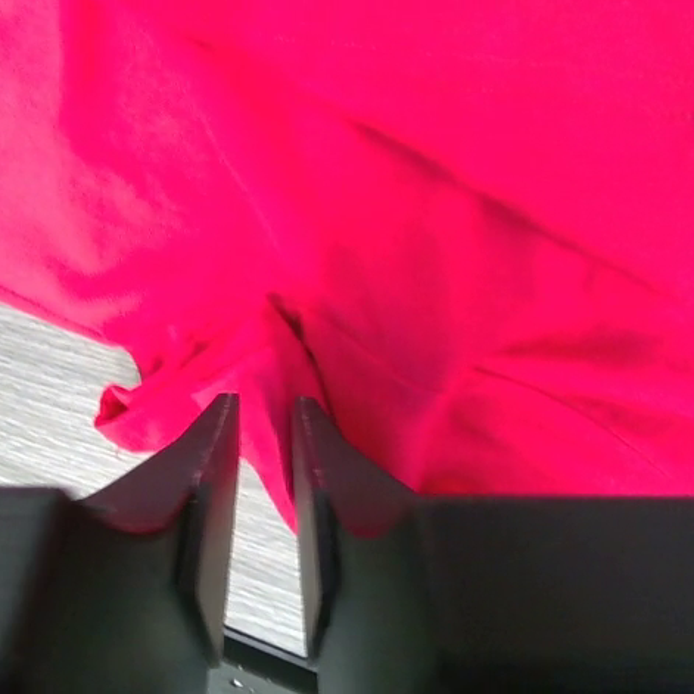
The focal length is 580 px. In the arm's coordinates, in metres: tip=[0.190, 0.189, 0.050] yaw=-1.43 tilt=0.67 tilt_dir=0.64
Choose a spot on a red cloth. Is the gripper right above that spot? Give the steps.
Red cloth: at (466, 193)
Where the gripper would land: (294, 376)
Gap right in the picture ≈ 0.044 m
Gap up in the picture ≈ 0.054 m
Picture right, in the arm's axes = (cos(yaw), sin(yaw)) = (cos(-1.43), sin(-1.43)) = (0.140, -0.990)
Picture up, in the arm's axes = (-sin(yaw), cos(yaw)) = (0.990, 0.140)
Move = gap right × picture right + gap up × picture up = 0.044 × (0.140, -0.990) + 0.054 × (0.990, 0.140) = (0.060, -0.036) m
Target = tip + move = (0.190, 0.189) + (0.060, -0.036) = (0.250, 0.153) m
Distance to move = √(0.060² + (-0.036)²) = 0.070 m
Lined up (within 0.02 m)? 0.070 ≥ 0.02, so no
